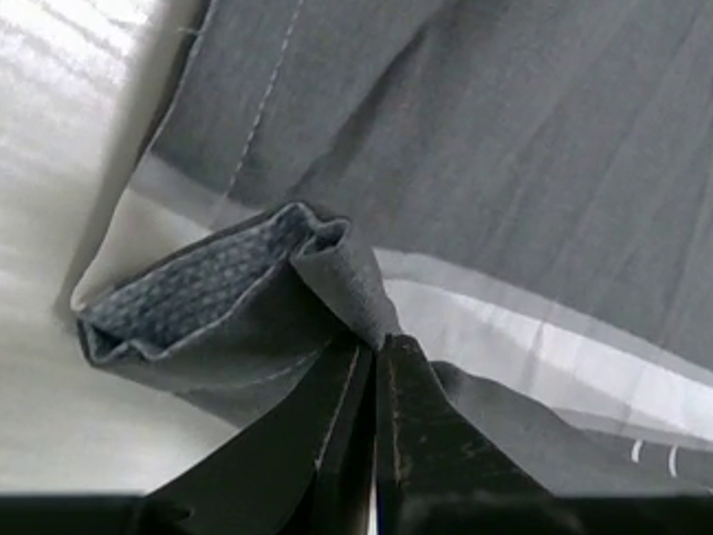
Question: What's the camera's distance to the surface at column 472, row 267?
Answer: approximately 8.9 inches

Question: Which is closer to where the photo was taken from, the surface at column 232, row 423 or the surface at column 49, row 62?
Answer: the surface at column 49, row 62

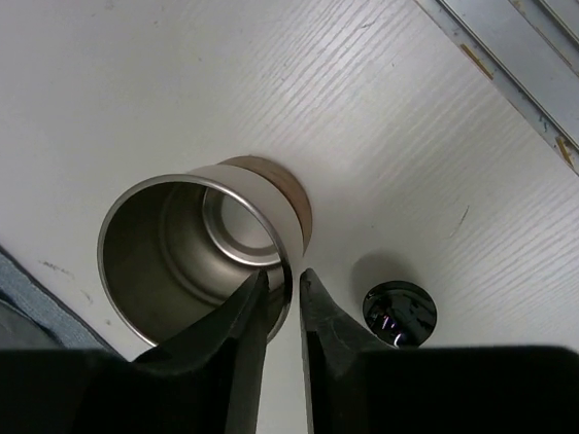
Question: What's the camera's distance to the surface at column 292, row 174?
Answer: approximately 8.8 inches

Question: Which is closer to where the photo was taken from, the surface at column 84, row 278 or the surface at column 539, row 339?
Answer: the surface at column 539, row 339

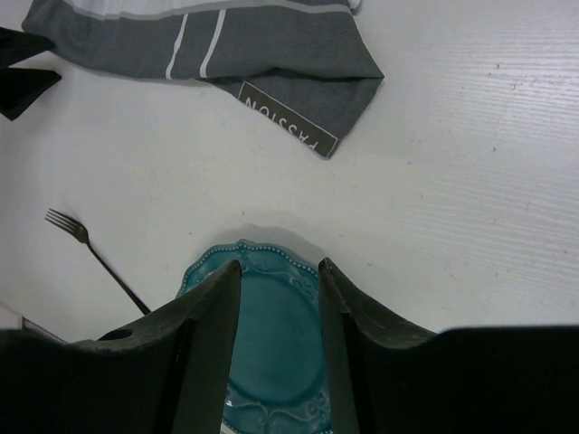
Question: What's the camera's distance to the surface at column 420, row 154?
Answer: approximately 10.9 inches

Question: Which is closer to where the photo was taken from, the surface at column 296, row 33 or the surface at column 239, row 165?
Answer: the surface at column 296, row 33

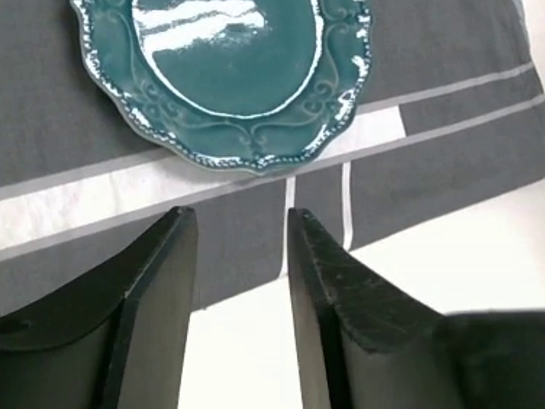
Question: What's the camera's distance to the surface at column 129, row 183?
Answer: approximately 13.0 inches

Question: Which is closer to where the photo was taken from, the surface at column 473, row 81 or the surface at column 313, row 345?
Answer: the surface at column 313, row 345

